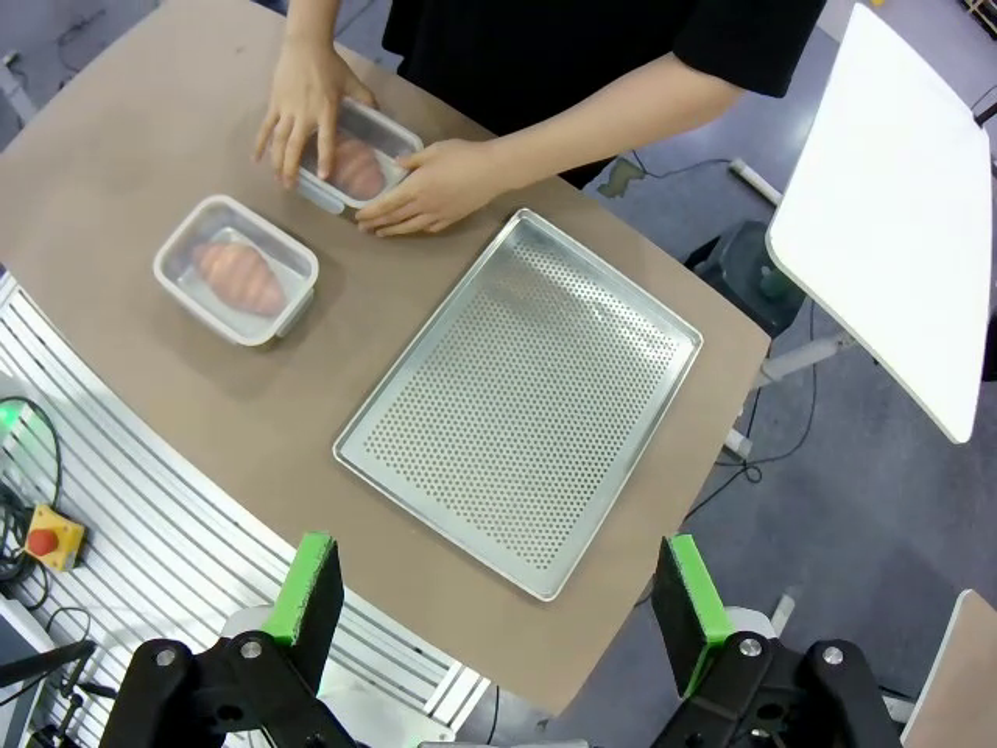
If a curtain were drawn across the photo starting from the right edge, would the container seen at (220, 222) be hidden before the centre is? Format: JSON
=> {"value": "no"}
Which side of the image centre is crowded by the container seen at (220, 222), right or left? Format: JSON
=> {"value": "left"}
Scanned at equal distance, which of the perforated metal tray seen at (507, 429) or the container seen at (220, 222) would fill more pixels of a time-of-flight sensor's image? Format: JSON
=> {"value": "the perforated metal tray"}
